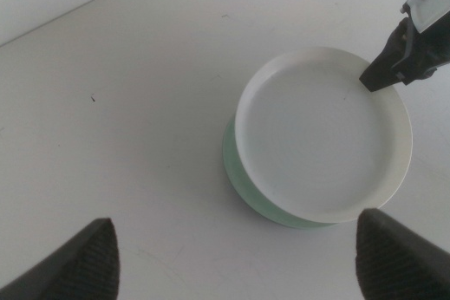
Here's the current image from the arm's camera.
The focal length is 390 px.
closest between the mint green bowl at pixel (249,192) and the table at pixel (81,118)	The mint green bowl.
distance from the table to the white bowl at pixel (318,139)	11 inches.
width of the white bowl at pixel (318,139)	7 inches.
